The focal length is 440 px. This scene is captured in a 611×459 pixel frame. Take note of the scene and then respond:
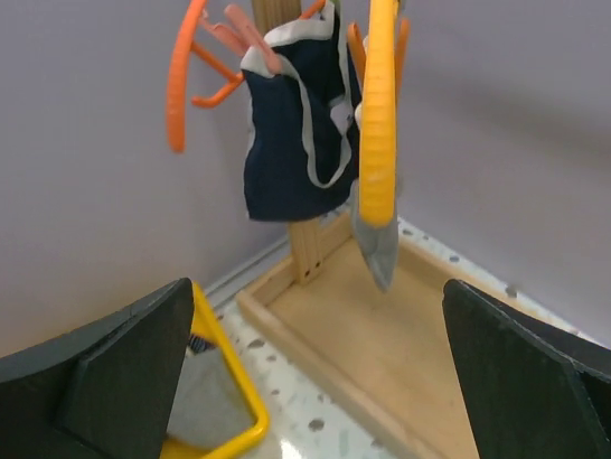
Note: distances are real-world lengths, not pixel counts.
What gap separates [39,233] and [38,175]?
2.86 inches

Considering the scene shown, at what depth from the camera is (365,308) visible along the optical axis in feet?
2.053

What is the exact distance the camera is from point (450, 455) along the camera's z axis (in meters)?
0.479

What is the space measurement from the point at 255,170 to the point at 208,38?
222mm

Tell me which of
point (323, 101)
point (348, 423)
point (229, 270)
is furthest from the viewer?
point (229, 270)

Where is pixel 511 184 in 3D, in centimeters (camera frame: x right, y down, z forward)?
(26.0, -5.7, 54.4)

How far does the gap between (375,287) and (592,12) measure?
16.35 inches

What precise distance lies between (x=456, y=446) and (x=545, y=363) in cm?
47.8

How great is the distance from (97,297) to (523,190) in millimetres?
576

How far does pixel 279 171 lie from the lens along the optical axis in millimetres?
418

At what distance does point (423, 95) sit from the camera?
580mm

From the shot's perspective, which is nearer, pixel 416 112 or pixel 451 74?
pixel 451 74

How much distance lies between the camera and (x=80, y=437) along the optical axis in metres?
0.081

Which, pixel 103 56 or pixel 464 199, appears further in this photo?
pixel 464 199

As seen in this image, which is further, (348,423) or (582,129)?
(348,423)

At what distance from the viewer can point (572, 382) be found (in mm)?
71

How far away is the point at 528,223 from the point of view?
0.555m

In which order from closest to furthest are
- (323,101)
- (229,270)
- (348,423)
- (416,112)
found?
(323,101) < (348,423) < (416,112) < (229,270)

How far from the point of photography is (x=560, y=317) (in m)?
0.590

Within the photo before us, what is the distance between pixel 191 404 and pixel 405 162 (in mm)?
453

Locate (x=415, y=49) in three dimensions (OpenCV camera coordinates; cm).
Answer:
(13.9, -22.6, 55.1)

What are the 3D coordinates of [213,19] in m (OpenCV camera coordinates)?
(-0.107, -0.245, 0.519)

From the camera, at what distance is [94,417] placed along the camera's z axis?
0.086 metres
